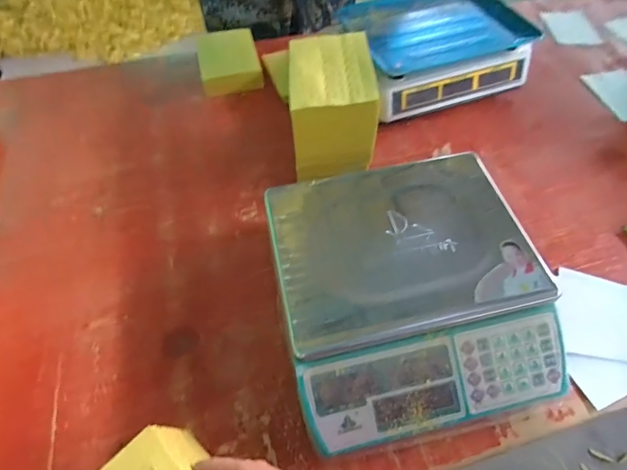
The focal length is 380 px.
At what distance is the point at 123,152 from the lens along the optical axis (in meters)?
0.713

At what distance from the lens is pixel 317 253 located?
46.3 centimetres

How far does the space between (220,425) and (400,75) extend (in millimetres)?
599

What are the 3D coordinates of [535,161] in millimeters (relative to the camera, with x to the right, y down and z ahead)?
(378, -124, 635)

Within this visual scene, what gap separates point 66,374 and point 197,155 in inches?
15.55

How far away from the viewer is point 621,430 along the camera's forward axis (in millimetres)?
1137

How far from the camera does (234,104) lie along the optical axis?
771 mm

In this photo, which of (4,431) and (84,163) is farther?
(84,163)

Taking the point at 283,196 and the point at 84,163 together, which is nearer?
the point at 283,196

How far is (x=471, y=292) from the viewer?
0.408 m

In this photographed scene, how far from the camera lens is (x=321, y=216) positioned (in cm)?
48.4

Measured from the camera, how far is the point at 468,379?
40.1cm

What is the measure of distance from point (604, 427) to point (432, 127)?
1.147 metres

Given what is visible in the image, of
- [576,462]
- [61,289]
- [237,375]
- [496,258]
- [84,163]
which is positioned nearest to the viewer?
[496,258]

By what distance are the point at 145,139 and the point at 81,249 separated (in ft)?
0.826

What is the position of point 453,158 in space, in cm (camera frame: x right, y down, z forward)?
(19.2, -10.4, 51.4)

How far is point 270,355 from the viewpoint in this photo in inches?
18.95

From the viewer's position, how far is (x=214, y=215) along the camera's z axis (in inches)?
23.98

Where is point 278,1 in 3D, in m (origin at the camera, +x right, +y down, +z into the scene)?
(-0.079, -0.535, 0.899)

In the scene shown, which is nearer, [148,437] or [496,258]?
[148,437]

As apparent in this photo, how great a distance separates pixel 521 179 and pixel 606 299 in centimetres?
22.4

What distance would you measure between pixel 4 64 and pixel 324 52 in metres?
2.509

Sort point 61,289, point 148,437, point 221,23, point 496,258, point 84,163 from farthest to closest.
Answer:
point 221,23, point 84,163, point 61,289, point 496,258, point 148,437
